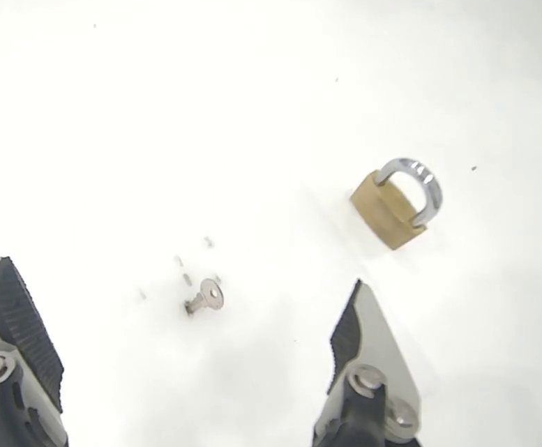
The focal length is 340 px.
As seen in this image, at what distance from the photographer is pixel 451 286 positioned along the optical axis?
0.749ft

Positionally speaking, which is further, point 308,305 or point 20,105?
point 20,105

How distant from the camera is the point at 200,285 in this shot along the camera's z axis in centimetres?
21.0

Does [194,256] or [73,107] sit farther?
[73,107]

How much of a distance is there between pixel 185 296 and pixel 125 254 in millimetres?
52

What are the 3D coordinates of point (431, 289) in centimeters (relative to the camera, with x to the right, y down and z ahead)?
(9.9, 4.1, 22.6)

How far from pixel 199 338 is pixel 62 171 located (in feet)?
0.537

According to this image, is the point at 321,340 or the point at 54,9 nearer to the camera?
the point at 321,340

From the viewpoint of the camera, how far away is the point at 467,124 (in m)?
0.271

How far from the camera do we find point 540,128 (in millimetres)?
276

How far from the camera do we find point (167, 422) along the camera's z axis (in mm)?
179

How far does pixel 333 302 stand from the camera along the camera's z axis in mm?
215

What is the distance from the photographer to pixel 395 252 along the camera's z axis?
23.2cm

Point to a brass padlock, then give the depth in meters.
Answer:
[393, 206], 0.211 meters

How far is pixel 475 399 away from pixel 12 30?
462mm

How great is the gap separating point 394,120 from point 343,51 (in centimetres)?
6.9

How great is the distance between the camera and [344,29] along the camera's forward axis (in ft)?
0.961

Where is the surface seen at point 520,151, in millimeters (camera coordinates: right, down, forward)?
(171, -48, 268)

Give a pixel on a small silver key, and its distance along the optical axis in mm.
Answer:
[205, 297], 205 mm
